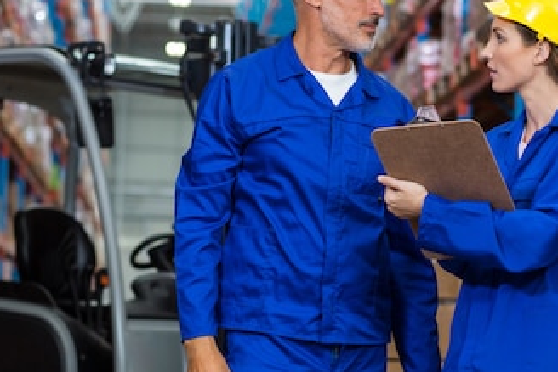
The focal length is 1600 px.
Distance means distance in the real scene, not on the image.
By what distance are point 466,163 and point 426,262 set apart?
602 millimetres

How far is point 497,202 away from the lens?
129 inches

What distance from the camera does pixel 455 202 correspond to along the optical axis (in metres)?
3.26

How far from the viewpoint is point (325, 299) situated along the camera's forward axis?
3.51m

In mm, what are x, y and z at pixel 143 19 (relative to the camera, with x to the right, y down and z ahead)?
(-3291, -4063, 39089)

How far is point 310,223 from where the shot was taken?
356 centimetres

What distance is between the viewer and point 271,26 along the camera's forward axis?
85.9 ft

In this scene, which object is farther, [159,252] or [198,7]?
[198,7]

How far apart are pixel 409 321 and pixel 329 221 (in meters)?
0.36

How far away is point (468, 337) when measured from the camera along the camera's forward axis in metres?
3.33

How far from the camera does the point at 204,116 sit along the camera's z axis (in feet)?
12.0

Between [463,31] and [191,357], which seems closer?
[191,357]

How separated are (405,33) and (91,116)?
7.95 metres

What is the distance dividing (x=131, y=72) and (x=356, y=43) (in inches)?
103

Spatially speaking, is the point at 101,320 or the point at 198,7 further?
the point at 198,7

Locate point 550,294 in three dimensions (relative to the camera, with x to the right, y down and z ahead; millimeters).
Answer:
(558, 224, 3257)

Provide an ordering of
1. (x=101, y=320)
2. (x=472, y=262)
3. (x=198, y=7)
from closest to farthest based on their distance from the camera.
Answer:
1. (x=472, y=262)
2. (x=101, y=320)
3. (x=198, y=7)

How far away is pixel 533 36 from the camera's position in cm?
344

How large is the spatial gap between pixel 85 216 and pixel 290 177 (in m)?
23.6

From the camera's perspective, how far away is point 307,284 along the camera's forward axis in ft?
11.5

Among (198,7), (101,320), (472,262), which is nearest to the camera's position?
(472,262)

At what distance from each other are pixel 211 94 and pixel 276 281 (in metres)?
0.47

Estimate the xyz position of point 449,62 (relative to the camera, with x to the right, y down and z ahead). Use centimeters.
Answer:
(116, -84, 1081)
